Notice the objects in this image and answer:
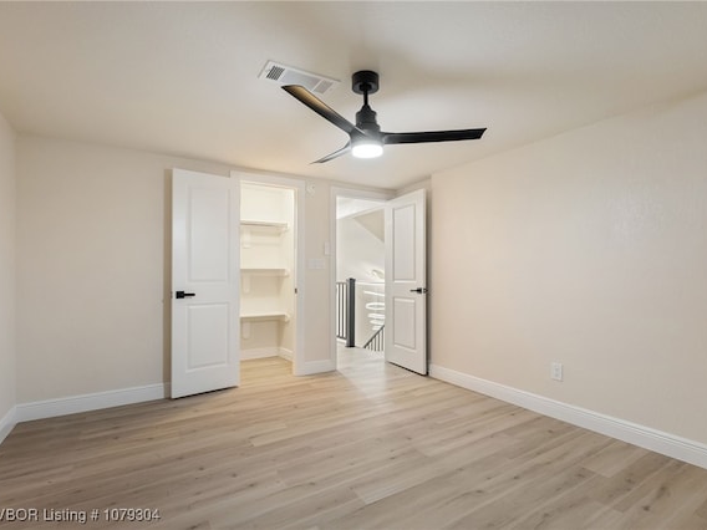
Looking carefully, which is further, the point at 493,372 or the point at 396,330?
the point at 396,330

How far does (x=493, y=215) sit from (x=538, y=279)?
2.39 feet

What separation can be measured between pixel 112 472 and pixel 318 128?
2535 millimetres

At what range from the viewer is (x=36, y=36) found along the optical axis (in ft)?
5.85

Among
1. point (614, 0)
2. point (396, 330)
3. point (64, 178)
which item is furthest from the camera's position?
point (396, 330)

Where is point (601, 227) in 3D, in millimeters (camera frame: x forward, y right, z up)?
(2628, 1771, 270)

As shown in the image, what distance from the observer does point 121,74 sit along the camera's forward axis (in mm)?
2089

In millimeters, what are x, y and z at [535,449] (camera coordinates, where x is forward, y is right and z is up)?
(2370, 1167, -1181)

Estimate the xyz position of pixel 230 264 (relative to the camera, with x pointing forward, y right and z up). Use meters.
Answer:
(3.72, -1.20, 0.01)

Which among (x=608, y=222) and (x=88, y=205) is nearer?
(x=608, y=222)

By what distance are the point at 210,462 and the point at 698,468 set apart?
2850 millimetres

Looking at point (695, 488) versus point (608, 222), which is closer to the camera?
point (695, 488)

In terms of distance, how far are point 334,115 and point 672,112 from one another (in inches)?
83.4

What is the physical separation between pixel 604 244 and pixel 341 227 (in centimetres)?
484

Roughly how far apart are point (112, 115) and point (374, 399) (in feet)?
9.74

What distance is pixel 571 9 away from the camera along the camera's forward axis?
1.53 meters

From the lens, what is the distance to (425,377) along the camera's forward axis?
406 cm

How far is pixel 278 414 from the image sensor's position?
9.91 feet

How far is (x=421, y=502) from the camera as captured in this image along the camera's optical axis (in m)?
1.85

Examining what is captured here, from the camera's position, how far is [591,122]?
2.65 m

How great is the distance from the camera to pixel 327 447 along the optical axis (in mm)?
2450

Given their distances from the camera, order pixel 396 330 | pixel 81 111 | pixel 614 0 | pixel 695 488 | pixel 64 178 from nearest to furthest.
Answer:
pixel 614 0
pixel 695 488
pixel 81 111
pixel 64 178
pixel 396 330

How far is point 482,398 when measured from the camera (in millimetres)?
3351
